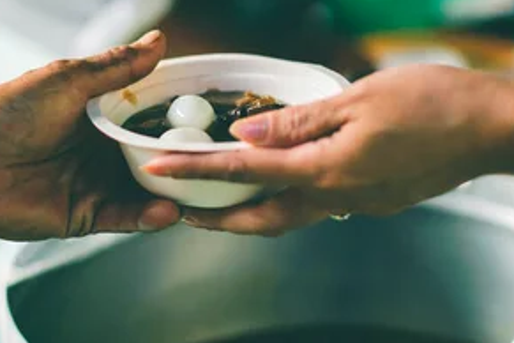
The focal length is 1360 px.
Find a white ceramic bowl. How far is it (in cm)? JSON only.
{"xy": [200, 82], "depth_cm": 68.3}
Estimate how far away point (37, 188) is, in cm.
68.3
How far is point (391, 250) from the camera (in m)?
0.778
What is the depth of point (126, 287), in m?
0.743
